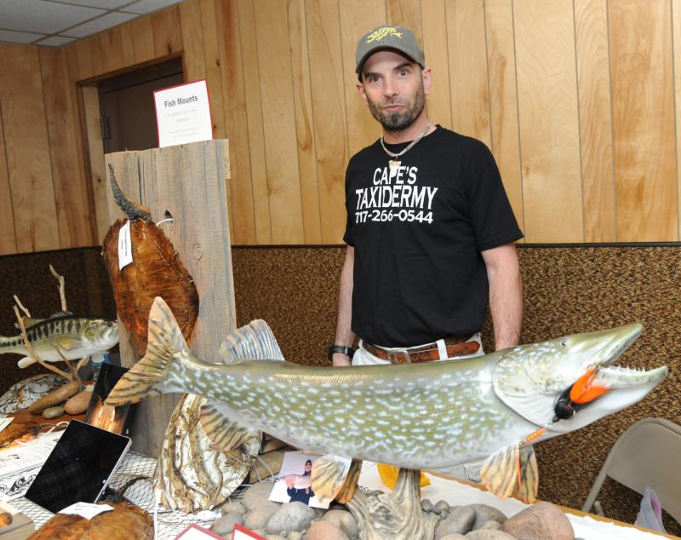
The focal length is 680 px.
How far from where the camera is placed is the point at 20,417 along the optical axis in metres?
2.13

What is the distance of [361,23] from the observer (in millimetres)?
2559

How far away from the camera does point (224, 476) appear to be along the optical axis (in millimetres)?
1419

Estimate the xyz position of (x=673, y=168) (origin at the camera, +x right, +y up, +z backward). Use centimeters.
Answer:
(91, 28, -185)

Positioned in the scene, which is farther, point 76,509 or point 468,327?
point 468,327

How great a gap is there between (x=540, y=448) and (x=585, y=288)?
1.77 ft

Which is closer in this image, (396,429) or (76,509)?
(396,429)

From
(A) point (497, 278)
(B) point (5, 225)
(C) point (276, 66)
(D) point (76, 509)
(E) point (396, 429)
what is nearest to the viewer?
(E) point (396, 429)

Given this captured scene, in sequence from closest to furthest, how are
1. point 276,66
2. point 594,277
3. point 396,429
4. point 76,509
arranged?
1. point 396,429
2. point 76,509
3. point 594,277
4. point 276,66

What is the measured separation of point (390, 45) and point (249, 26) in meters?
1.68

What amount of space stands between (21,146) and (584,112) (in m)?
3.26

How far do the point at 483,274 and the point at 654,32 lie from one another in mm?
855

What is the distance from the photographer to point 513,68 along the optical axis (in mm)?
2137

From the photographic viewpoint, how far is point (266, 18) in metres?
2.93

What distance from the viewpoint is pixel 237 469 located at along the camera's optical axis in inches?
56.5

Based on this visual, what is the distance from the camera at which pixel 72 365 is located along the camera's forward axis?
226 cm

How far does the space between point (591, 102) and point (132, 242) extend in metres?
1.35

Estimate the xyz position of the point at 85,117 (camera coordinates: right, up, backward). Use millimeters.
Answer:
(-1537, 916, -4090)

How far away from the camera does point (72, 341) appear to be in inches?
83.4

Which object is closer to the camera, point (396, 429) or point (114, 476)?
point (396, 429)

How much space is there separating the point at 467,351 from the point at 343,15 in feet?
5.23

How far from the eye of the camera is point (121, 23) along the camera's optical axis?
3.66 meters

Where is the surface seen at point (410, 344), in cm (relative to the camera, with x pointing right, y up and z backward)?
(17, -18, -162)
